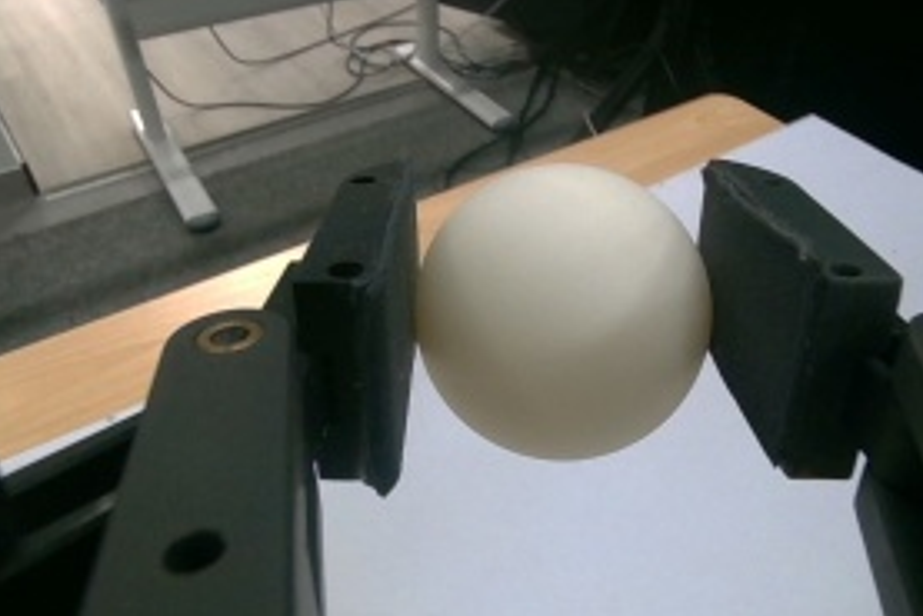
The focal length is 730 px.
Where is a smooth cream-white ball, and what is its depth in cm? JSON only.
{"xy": [561, 308], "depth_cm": 10.1}
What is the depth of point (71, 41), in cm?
224.0
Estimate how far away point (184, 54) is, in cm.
219.2
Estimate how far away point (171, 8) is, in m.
1.591
